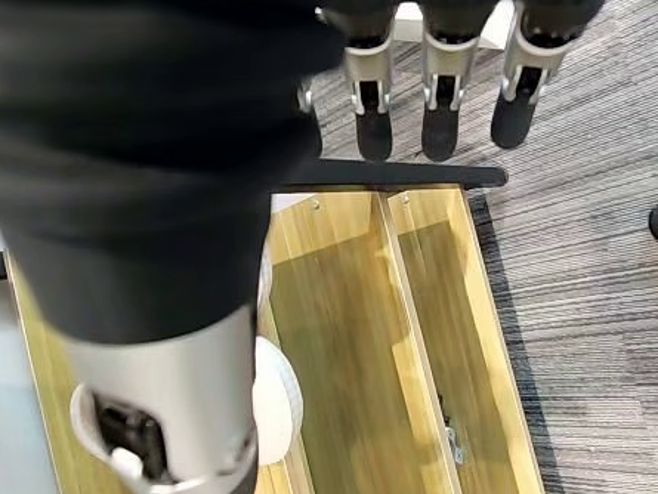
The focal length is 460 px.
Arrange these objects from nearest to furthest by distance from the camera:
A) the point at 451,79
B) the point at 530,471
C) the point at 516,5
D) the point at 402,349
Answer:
the point at 516,5
the point at 451,79
the point at 402,349
the point at 530,471

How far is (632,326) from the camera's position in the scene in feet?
1.891

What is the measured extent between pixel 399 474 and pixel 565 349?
1.038 ft

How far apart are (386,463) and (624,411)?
0.349 metres

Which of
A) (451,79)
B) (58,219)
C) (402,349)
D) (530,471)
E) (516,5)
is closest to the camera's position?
(58,219)

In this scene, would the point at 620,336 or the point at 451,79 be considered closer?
the point at 451,79

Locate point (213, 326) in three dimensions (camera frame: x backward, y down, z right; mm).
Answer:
(-60, 10, -15)

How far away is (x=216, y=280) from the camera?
56 millimetres

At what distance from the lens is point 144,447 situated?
0.228 ft

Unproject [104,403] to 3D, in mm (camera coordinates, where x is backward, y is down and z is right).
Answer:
(-65, 21, -30)

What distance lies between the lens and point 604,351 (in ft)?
1.971

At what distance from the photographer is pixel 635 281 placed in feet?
1.865

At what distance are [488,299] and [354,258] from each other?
22.9 cm

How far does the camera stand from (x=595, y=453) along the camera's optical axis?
622 millimetres

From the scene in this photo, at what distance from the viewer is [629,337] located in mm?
580

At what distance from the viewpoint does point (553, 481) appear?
2.172 ft

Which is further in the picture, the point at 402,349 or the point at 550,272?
the point at 550,272

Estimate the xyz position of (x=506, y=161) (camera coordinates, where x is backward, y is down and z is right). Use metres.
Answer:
(-0.653, -0.121, 0.253)

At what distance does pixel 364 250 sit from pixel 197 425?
0.400m

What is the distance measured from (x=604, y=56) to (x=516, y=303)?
0.344 metres

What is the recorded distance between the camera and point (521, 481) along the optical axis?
590 mm

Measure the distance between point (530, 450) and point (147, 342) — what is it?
64.6 centimetres

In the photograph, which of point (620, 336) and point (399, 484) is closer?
point (399, 484)
